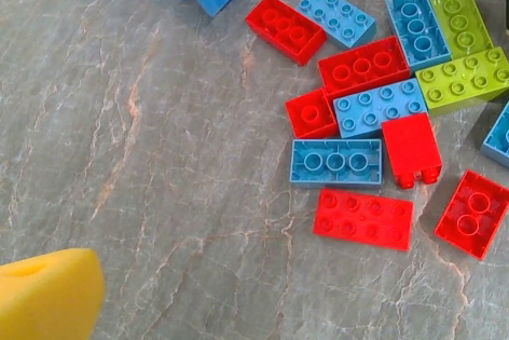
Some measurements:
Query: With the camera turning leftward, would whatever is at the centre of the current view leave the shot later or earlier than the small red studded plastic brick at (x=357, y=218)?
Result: Later.
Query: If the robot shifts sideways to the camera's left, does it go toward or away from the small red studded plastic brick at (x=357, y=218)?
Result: Away from.
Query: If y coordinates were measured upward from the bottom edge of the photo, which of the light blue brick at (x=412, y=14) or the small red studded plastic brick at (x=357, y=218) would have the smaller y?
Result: The small red studded plastic brick.
